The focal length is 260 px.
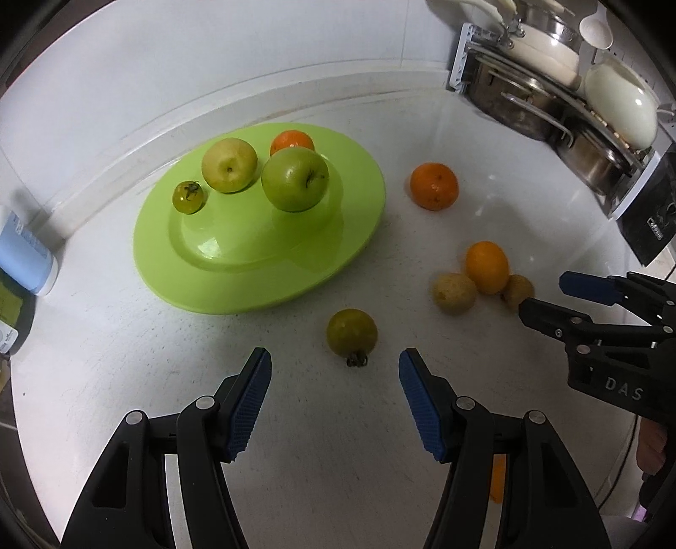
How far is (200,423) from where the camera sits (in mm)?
63

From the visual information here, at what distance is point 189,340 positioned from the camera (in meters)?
0.154

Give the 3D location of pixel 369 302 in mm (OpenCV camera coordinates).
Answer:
(23, 10, 168)

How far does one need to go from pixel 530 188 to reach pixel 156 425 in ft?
1.274

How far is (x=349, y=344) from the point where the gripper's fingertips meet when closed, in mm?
10

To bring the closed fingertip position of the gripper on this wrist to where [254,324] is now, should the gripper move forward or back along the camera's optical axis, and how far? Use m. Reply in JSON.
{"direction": "forward", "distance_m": 0.030}

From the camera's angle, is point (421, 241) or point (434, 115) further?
point (434, 115)

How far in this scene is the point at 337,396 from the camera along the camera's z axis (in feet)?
0.462

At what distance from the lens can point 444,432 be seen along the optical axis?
0.213ft

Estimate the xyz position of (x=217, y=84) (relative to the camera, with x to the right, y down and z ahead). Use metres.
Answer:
(-0.141, -0.244, 0.218)

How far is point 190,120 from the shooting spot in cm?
22.6

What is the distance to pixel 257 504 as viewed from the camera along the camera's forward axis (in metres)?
0.108

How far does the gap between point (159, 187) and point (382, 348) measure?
0.247 metres

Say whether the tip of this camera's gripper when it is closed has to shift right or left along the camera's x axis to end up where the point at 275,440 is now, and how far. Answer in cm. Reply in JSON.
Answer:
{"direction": "left", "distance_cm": 3.4}

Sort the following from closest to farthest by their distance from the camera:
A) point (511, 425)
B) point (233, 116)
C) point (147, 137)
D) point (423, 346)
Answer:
point (511, 425)
point (423, 346)
point (147, 137)
point (233, 116)

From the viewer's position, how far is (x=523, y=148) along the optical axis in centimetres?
29.0

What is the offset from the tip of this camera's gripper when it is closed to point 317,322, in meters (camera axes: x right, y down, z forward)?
(-0.010, -0.012, 0.031)

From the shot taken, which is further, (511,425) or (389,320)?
(389,320)

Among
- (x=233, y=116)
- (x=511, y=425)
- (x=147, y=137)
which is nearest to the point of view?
(x=511, y=425)

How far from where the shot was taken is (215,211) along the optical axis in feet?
0.654

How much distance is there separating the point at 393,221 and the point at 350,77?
0.886ft

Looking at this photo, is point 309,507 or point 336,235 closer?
point 309,507

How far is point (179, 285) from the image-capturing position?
154 mm

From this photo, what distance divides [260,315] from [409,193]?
0.163 meters

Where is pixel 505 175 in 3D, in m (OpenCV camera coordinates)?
(0.207, -0.135, 0.245)

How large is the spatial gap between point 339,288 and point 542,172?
0.358 m

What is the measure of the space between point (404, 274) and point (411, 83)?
0.395m
